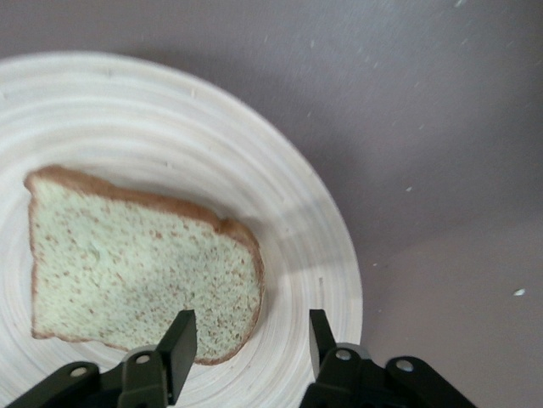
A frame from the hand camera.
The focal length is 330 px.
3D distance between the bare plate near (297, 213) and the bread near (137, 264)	3.9 inches.
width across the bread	5.5 inches.
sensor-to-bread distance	7.6 inches.
